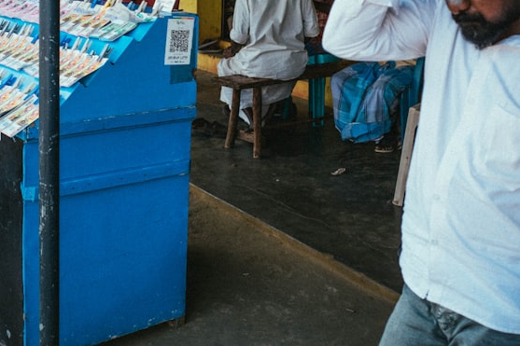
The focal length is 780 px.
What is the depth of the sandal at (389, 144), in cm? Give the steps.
Edge pixels: (375, 143), (401, 144)
Physical size ≈ 19.1 cm
Size in the image = √((401 - 375)² + (144 - 143)²) = 26 px
Distance from the camera = focal length · physical size / size in the image = 780 · 19.1 / 26 = 573.0 cm
